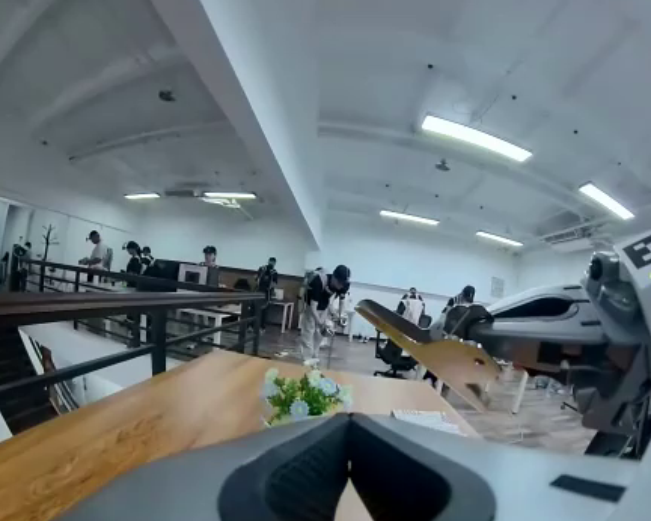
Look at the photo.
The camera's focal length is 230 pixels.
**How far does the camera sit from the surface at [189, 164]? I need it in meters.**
about 4.01 meters

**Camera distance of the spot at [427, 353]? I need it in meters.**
about 0.16 meters

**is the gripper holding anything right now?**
nothing that I can see

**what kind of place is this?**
A large indoor workspace with white walls, strip lights and several people around.

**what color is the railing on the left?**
black

